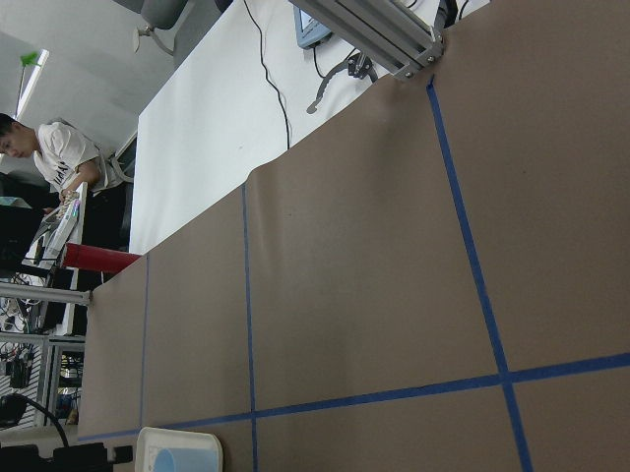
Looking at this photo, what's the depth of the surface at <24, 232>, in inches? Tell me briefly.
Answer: Depth: 76.1 in.
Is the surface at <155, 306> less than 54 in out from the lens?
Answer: yes
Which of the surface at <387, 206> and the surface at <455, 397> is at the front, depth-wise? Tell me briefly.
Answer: The surface at <455, 397> is nearer.
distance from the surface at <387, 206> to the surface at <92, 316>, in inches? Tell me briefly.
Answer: Around 42.2 in.
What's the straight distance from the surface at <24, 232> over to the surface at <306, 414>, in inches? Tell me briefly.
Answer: Just about 72.1 in.
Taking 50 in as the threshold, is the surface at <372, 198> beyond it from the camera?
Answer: no
